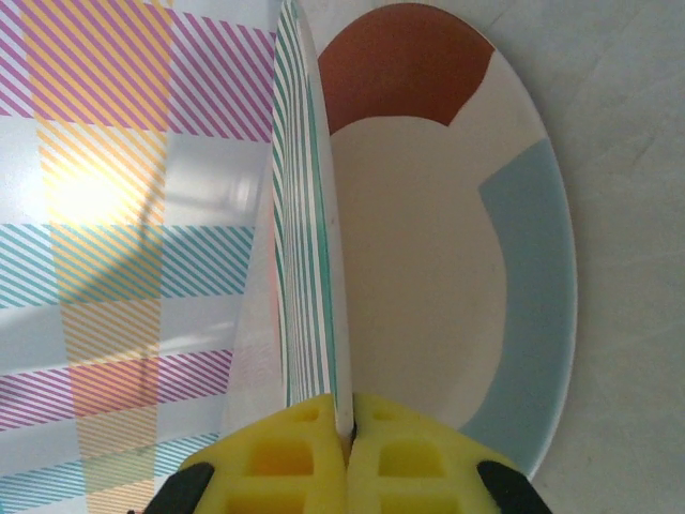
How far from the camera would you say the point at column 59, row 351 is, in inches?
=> Approx. 16.5 inches
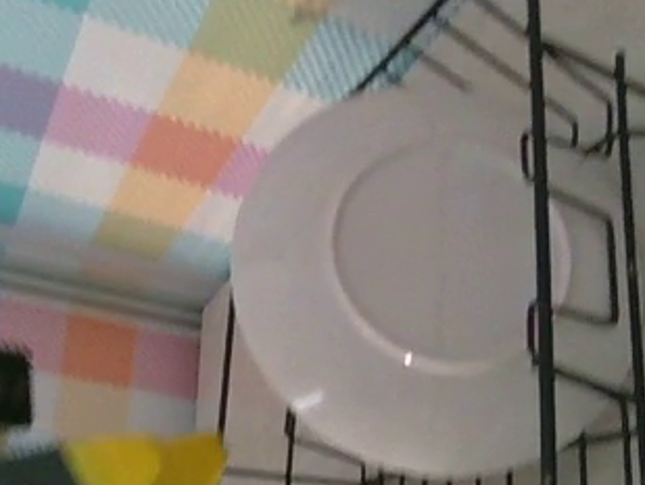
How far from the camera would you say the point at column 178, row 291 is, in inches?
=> Approx. 41.7 inches
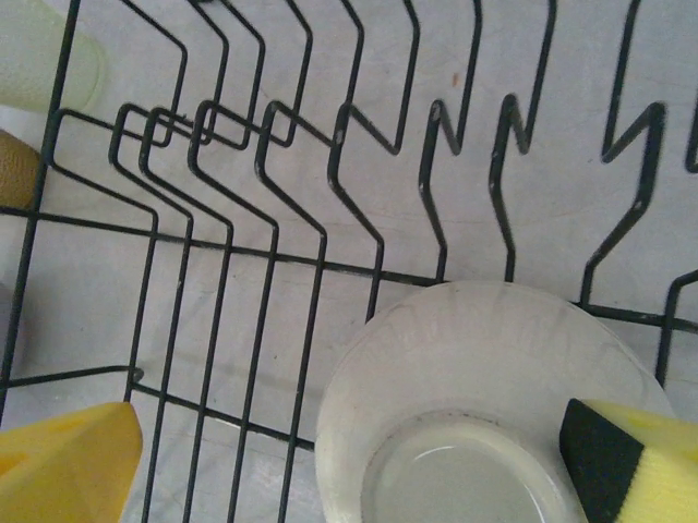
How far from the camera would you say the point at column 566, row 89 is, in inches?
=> Approx. 7.0 inches
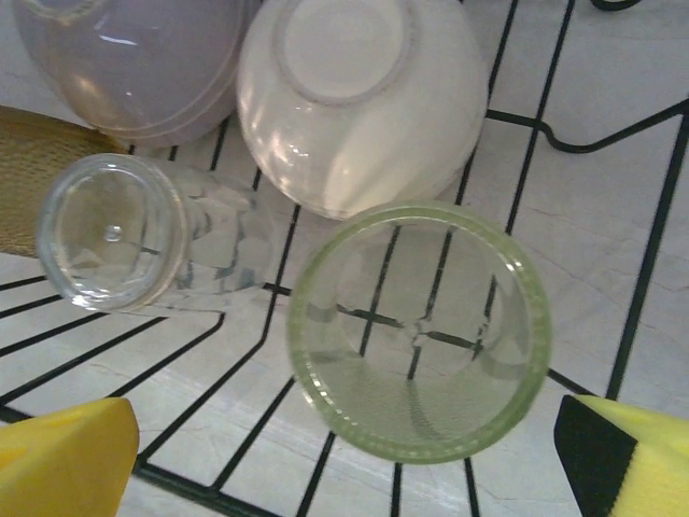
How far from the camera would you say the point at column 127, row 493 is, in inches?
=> Approx. 9.7 inches
